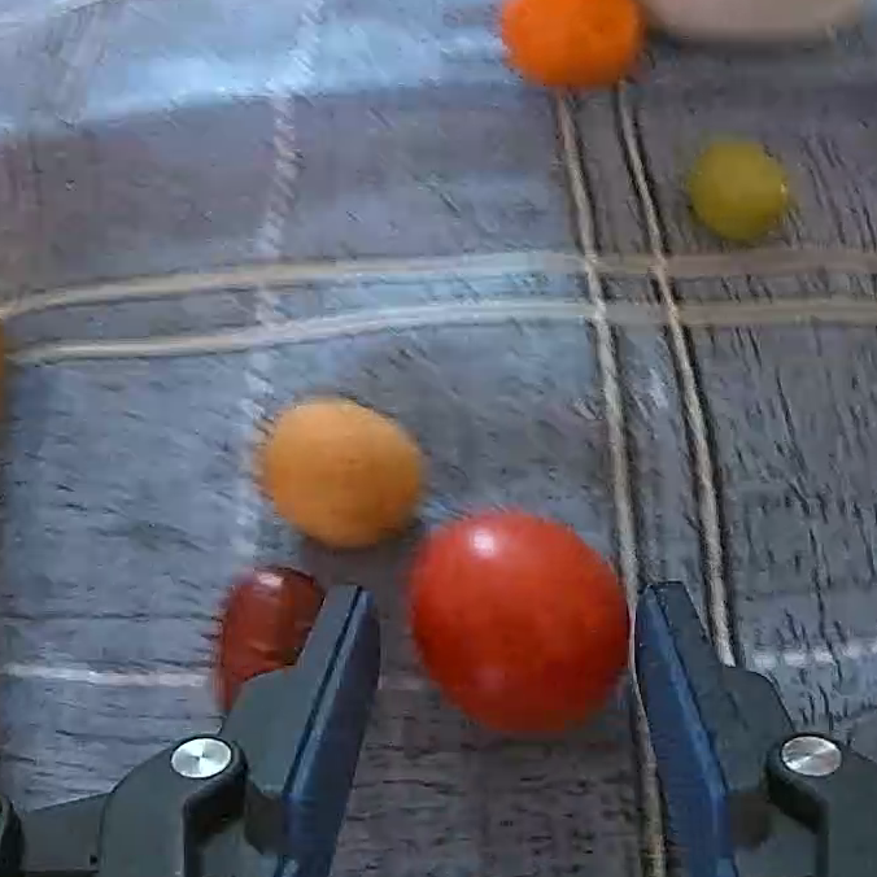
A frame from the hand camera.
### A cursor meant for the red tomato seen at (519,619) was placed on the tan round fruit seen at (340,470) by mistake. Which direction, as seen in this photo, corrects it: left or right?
right

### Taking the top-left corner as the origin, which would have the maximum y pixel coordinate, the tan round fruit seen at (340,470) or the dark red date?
the dark red date

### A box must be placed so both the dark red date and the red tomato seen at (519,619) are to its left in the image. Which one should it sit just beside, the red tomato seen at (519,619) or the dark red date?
the red tomato

